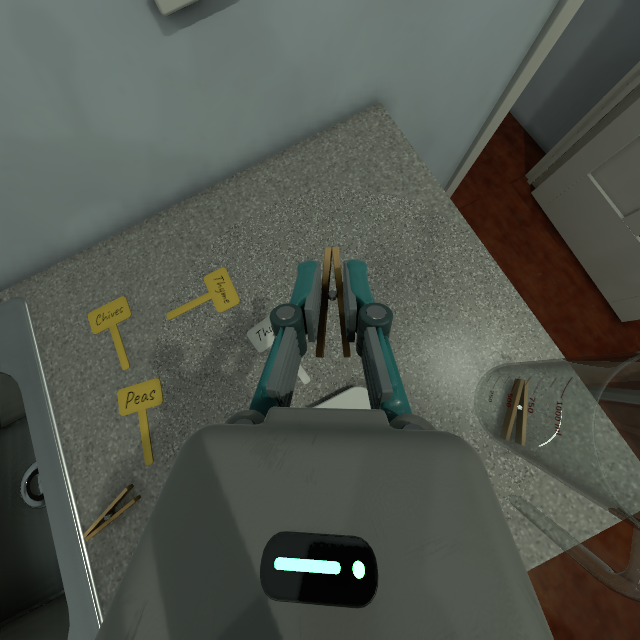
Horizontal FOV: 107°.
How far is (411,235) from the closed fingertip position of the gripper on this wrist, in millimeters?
250

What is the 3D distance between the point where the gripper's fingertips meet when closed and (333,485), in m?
0.102

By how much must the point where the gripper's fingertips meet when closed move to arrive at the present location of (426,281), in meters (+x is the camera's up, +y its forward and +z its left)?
(0.036, 0.180, -0.137)

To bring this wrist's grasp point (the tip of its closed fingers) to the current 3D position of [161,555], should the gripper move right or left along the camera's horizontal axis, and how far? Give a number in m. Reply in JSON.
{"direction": "left", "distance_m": 0.034}

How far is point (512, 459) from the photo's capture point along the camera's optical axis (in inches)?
10.64

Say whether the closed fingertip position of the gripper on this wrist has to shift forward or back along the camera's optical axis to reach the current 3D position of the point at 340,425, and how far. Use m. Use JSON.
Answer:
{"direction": "back", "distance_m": 0.077}

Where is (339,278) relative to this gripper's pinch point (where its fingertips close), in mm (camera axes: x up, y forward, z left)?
(10, 13, -5)

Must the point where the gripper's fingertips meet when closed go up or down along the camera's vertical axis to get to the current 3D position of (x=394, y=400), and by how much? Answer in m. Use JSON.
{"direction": "down", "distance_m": 0.044}

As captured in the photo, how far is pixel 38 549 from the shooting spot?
45.2cm

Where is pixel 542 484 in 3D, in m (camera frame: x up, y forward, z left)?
(-0.186, 0.264, -0.251)

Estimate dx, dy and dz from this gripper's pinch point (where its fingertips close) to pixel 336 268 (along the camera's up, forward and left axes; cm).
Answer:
(1.7, 1.4, -0.4)

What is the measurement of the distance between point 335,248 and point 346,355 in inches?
2.73

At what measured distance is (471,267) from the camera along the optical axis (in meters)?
0.314

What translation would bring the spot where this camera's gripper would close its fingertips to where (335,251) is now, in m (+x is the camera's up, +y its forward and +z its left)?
(0.028, 0.017, -0.003)

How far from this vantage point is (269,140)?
1.140ft

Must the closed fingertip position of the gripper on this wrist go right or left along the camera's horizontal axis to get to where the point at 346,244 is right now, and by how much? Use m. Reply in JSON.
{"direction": "right", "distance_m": 0.031}

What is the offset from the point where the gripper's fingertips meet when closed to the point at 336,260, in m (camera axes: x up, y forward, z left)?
(0.022, 0.015, -0.004)

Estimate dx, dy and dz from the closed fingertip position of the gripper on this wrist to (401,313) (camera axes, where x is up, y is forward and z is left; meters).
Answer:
(-0.008, 0.175, -0.101)
